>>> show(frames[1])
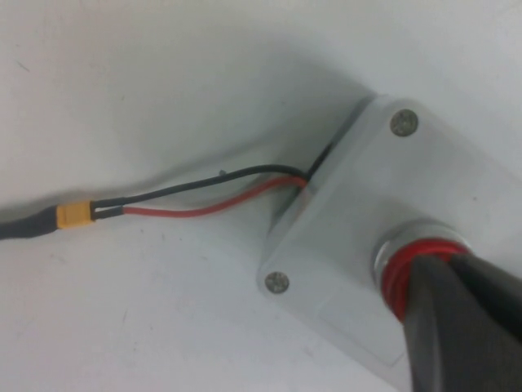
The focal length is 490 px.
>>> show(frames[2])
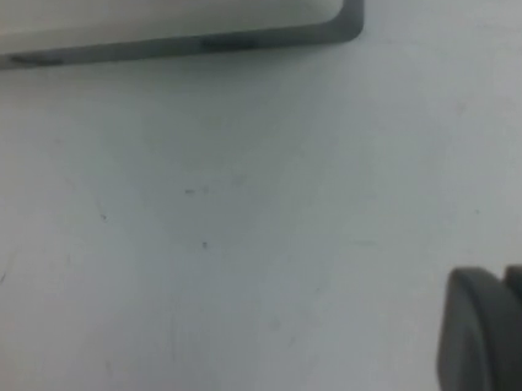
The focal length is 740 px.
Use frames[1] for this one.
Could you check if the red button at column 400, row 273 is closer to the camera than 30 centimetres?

yes

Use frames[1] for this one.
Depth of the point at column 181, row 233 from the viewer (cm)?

22.2 centimetres from the camera.

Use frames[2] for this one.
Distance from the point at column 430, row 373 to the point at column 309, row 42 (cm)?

~14.1 centimetres

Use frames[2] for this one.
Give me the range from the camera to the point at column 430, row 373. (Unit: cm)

The depth is 29.4 centimetres.

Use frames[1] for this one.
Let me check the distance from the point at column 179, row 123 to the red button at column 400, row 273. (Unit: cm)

Around 12.0 centimetres.

